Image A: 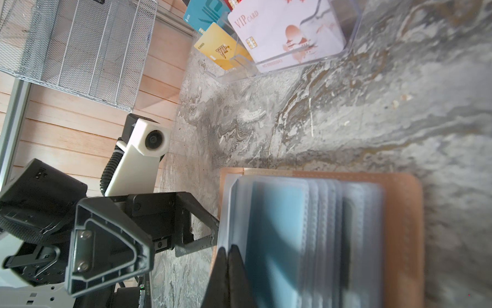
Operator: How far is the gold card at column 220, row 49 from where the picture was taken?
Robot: 0.218 meters
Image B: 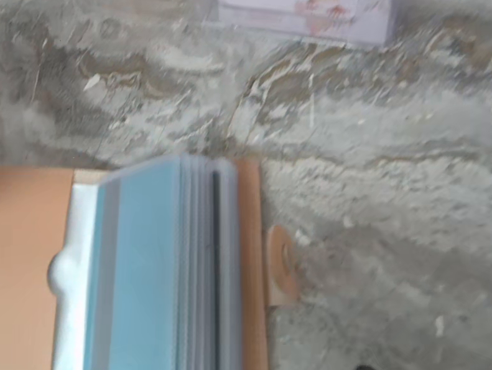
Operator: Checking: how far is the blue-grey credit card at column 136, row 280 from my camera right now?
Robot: 0.179 meters
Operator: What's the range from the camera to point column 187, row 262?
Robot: 0.172 meters
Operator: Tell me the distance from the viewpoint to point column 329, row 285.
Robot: 0.189 meters
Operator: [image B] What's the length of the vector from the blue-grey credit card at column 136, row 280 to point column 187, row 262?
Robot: 0.027 meters
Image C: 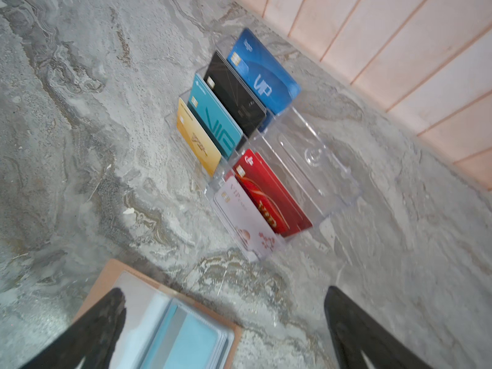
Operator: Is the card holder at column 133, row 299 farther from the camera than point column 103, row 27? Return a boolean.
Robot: False
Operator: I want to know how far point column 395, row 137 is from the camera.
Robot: 0.358 meters
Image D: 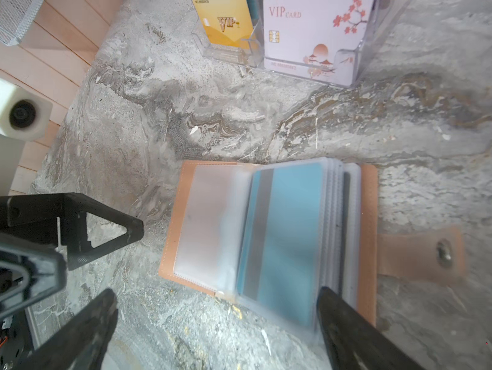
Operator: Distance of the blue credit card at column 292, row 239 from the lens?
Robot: 0.132 meters
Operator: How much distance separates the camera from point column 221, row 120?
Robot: 0.226 meters
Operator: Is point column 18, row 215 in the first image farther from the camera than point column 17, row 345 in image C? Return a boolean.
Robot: False
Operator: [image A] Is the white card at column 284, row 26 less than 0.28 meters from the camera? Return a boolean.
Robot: True
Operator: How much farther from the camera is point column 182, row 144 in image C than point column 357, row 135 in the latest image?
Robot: 0.113 meters
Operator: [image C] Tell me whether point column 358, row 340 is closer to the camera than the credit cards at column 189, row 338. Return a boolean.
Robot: True
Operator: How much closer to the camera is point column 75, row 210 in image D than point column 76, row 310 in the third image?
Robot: 0.030 meters
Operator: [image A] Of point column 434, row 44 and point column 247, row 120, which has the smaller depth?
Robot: Point column 434, row 44
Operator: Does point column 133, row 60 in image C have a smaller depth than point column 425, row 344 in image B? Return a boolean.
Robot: False
